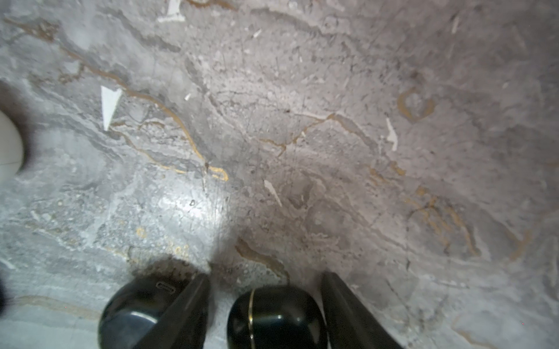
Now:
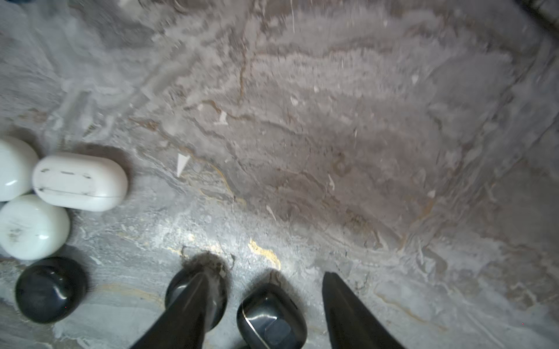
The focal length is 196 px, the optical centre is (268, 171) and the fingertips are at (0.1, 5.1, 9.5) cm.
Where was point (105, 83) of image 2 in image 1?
out of view
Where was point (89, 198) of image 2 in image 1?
out of view
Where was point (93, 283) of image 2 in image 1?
[10, 295]
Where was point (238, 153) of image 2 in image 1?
[209, 80]
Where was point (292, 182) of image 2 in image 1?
[313, 136]
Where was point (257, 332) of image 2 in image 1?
out of view
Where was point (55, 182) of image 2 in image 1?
out of view
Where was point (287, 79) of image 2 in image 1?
out of view
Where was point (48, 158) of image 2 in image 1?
out of view
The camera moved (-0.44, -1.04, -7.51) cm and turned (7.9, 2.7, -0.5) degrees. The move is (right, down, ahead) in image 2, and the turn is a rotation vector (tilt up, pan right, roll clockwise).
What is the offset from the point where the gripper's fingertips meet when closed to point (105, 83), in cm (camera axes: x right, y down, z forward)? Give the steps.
In image 1: out of view, so can't triangulate
Depth ≈ 16.3 cm
Right of the camera ≈ -13.6 cm
Down from the camera ≈ -6.9 cm
Offset = (right, down, depth) - fingertips = (-13.6, -6.9, 16.3) - (0.1, 5.1, 9.5) = (-13.7, -12.0, 6.8) cm
Would the fingertips close on that exact spot? no
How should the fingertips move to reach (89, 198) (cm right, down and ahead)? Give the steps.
In image 1: out of view, so can't triangulate
Depth ≈ 14.4 cm
Right of the camera ≈ -13.2 cm
Down from the camera ≈ 1.8 cm
Offset = (right, down, depth) - fingertips = (-13.2, 1.8, 14.4) - (0.1, 5.1, 9.5) = (-13.3, -3.3, 4.9) cm
Would the fingertips close on that exact spot? no
